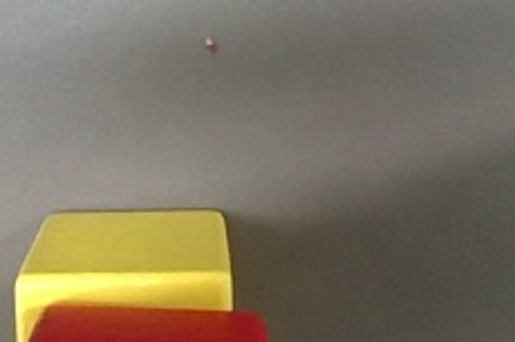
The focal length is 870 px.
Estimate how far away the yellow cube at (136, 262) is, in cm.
21.5
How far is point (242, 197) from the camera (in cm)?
24.1
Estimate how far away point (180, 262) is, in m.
0.20
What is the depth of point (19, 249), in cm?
24.2
